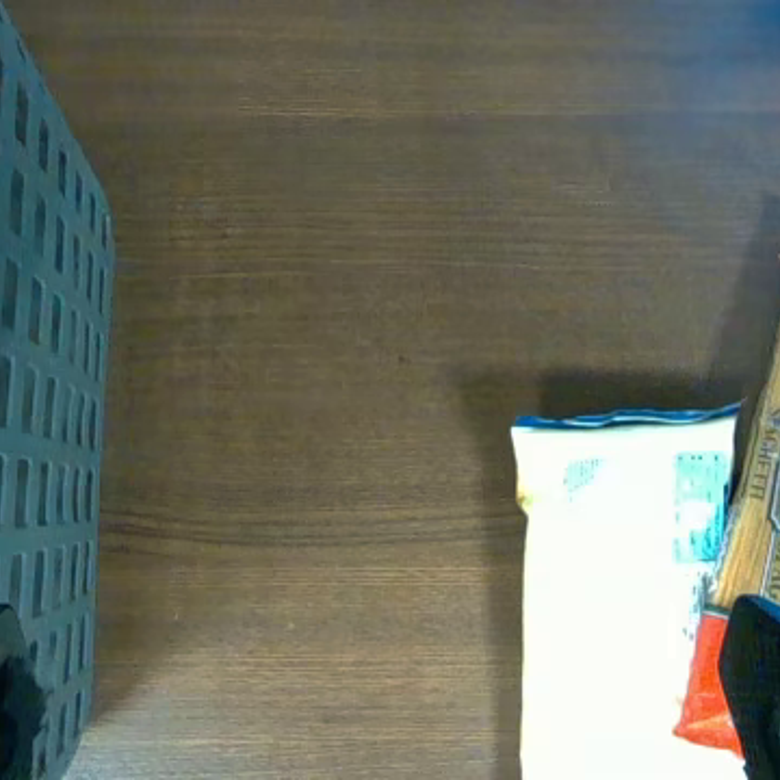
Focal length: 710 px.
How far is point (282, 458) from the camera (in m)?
0.420
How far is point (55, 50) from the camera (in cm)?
46.7
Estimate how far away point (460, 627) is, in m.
0.403
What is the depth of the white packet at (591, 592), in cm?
37.5
